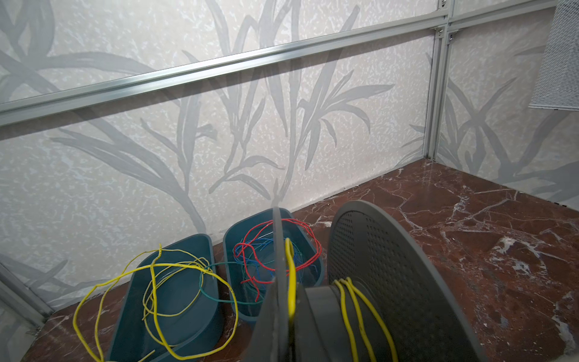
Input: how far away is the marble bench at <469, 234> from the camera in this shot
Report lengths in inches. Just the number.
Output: 16.5
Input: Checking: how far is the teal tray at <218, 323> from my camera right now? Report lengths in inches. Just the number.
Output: 12.9
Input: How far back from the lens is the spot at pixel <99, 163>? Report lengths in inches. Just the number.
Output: 17.1
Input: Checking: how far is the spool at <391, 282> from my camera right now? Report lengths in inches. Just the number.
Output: 4.4
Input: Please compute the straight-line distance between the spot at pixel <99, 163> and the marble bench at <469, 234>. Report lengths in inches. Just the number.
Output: 31.2
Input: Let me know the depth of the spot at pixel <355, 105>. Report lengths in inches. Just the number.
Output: 23.7
